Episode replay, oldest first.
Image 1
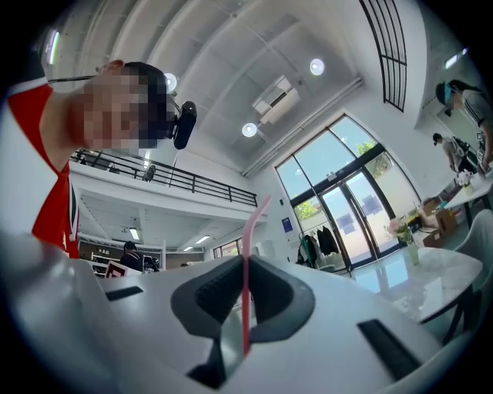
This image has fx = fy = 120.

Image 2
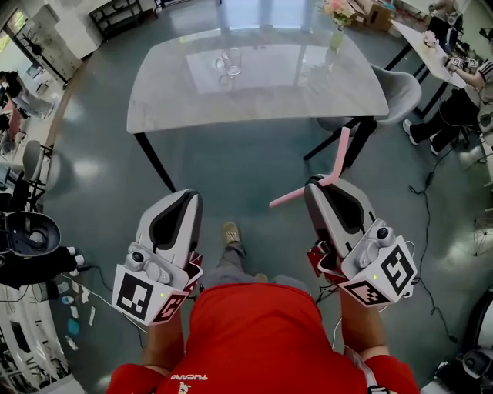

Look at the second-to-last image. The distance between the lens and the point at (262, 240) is 4.05 m.
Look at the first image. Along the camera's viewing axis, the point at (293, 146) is 3.84 m out.
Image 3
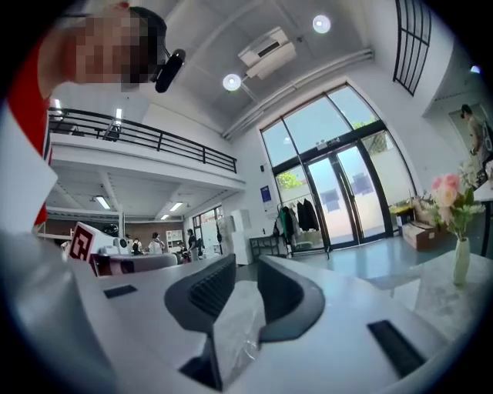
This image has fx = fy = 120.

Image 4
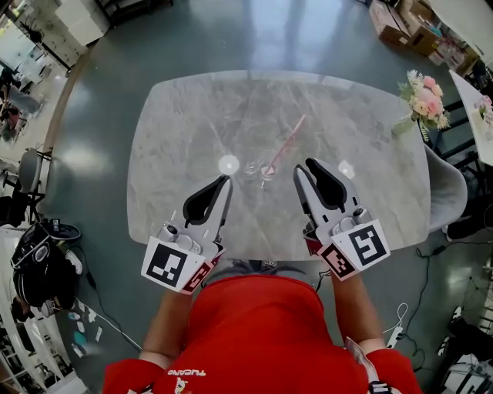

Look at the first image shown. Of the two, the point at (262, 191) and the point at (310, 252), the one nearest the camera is the point at (310, 252).
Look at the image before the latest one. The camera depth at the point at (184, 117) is 3.14 m.
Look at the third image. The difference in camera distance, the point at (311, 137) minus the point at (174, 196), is -0.51 m.
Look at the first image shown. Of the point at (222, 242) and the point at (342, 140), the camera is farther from the point at (222, 242).
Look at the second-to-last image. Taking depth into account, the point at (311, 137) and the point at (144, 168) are 4.13 m apart.
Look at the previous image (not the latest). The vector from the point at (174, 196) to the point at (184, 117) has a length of 2.68 m.
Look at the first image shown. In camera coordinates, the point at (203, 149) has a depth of 4.16 m.
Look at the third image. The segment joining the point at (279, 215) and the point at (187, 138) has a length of 3.38 m.
